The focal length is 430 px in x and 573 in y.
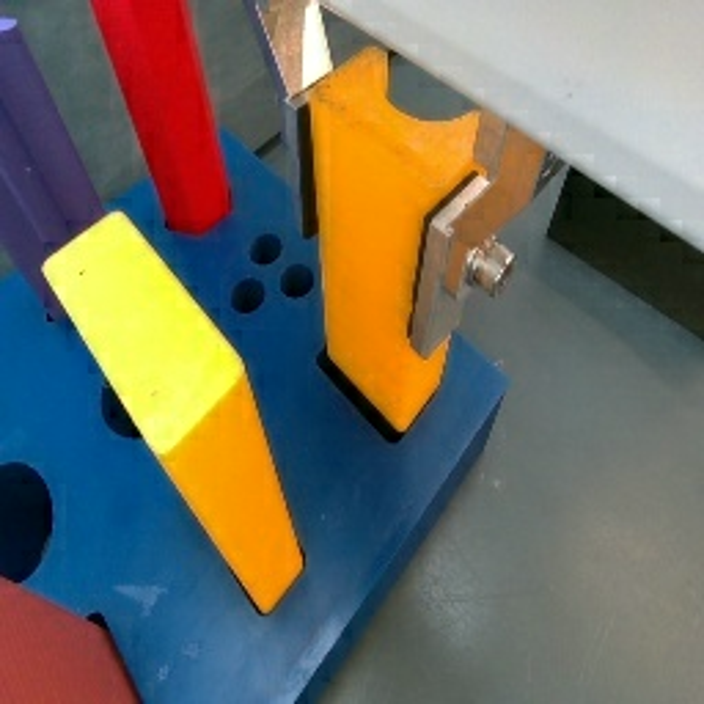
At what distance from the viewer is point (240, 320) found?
0.22 meters

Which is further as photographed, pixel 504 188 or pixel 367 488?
pixel 367 488

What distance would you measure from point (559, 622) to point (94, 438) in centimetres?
22.2

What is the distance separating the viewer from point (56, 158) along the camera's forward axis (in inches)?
7.05

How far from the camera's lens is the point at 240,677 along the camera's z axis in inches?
5.85

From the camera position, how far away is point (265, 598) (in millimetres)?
147

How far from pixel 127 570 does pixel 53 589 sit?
28mm

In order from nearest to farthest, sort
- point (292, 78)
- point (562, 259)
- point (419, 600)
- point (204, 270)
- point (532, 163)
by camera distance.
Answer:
point (532, 163) < point (292, 78) < point (419, 600) < point (204, 270) < point (562, 259)

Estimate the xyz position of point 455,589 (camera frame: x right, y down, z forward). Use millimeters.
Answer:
(53, 85, 206)

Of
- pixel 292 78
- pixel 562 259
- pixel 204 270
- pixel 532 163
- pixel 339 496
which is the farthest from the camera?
pixel 562 259

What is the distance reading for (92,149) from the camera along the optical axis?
0.29 m

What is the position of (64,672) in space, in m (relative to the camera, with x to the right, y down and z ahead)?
(-0.075, 0.064, 0.115)

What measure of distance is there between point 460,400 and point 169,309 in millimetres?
139

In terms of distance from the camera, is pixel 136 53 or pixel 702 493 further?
pixel 702 493

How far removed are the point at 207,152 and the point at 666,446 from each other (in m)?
0.28

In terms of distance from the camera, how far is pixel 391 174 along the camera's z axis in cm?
11.5

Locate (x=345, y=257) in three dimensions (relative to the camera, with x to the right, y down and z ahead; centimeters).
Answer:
(0.0, -2.6, 15.0)

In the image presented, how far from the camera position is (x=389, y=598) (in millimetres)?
205

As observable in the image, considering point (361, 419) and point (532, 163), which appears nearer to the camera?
point (532, 163)

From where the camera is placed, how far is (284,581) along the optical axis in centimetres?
15.3

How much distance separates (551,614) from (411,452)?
92 mm

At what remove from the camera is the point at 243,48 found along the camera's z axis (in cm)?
34.2

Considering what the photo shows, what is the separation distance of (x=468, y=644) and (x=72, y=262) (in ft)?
0.63
